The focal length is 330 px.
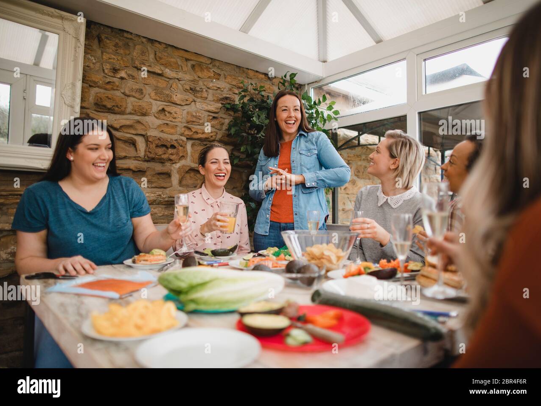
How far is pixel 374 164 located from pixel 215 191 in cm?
138

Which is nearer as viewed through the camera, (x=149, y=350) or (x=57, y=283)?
(x=149, y=350)

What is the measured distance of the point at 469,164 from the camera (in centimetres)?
169

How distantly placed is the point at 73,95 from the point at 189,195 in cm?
129

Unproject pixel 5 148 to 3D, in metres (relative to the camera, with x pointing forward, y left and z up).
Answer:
(2.53, 2.00, 0.41)

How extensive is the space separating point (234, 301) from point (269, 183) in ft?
5.41

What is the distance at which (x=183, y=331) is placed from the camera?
2.15 feet

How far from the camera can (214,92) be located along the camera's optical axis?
12.7 ft

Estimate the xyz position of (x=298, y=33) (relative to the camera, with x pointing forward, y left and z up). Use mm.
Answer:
(4014, -342, 2037)

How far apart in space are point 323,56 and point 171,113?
2.16 metres

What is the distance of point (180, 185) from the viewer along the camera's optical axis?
3.57 m

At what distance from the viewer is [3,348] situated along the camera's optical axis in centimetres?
257

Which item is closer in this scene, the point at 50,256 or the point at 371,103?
the point at 50,256

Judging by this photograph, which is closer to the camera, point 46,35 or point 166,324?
point 166,324

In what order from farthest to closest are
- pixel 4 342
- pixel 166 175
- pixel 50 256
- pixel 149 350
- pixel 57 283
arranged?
pixel 166 175
pixel 4 342
pixel 50 256
pixel 57 283
pixel 149 350

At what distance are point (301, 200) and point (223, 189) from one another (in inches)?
30.3

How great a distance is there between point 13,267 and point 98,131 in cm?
158

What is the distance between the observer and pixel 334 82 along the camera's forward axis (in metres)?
4.42

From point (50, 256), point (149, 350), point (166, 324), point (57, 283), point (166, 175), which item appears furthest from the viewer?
point (166, 175)

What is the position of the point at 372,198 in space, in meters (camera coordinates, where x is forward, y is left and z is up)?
(2.46, -0.75, 0.04)

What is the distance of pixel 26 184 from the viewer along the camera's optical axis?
8.83 ft

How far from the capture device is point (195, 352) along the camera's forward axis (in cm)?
62

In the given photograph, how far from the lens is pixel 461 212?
137 cm
